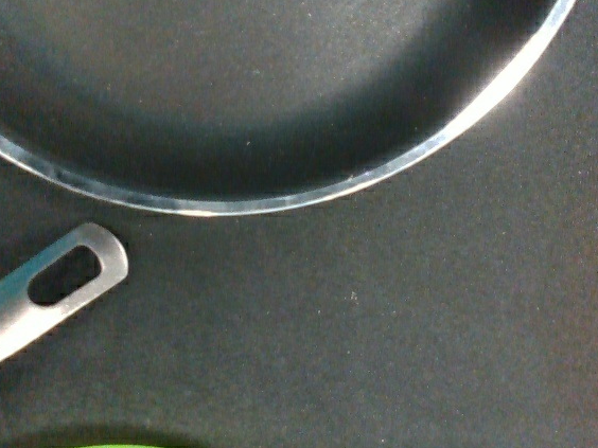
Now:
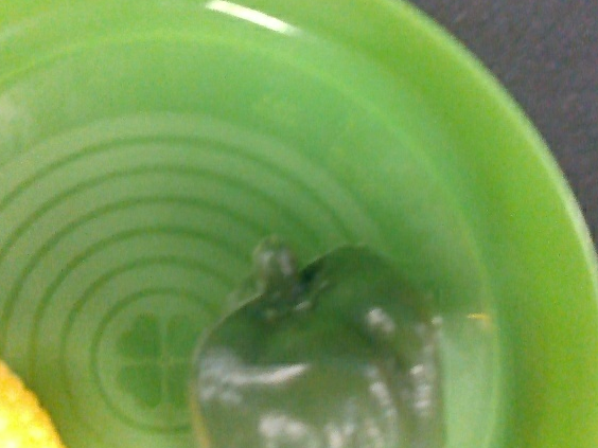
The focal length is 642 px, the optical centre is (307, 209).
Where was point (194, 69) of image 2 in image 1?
out of view
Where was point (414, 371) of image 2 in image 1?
out of view
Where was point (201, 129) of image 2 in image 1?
out of view
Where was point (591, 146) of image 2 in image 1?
out of view
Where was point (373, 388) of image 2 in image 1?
out of view
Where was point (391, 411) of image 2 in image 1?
out of view
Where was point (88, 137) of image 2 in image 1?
out of view
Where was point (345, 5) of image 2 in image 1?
out of view
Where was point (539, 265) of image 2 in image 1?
out of view
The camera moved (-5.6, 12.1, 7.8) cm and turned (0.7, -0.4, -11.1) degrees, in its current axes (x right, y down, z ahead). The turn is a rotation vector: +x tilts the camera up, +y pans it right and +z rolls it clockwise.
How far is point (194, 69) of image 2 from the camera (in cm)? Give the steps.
Match in image 1: out of view, so can't triangulate
Estimated depth ≈ 14.8 cm
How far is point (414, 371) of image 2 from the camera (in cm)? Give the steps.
Match in image 1: out of view, so can't triangulate
Estimated depth ≈ 10.7 cm
